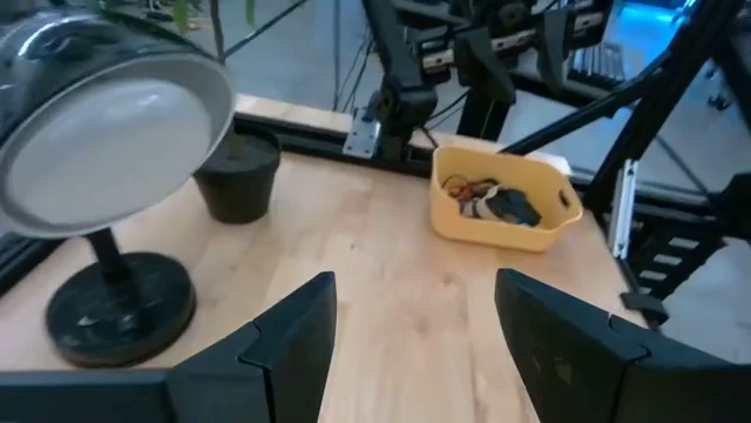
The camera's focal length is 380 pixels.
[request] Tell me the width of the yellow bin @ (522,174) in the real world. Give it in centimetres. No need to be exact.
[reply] 21cm
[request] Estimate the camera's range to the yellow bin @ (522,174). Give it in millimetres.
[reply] 607mm
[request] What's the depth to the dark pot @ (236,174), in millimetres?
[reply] 439mm
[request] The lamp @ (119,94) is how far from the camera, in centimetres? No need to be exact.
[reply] 16cm
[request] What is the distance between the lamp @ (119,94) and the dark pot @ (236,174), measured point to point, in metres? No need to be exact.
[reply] 0.28m
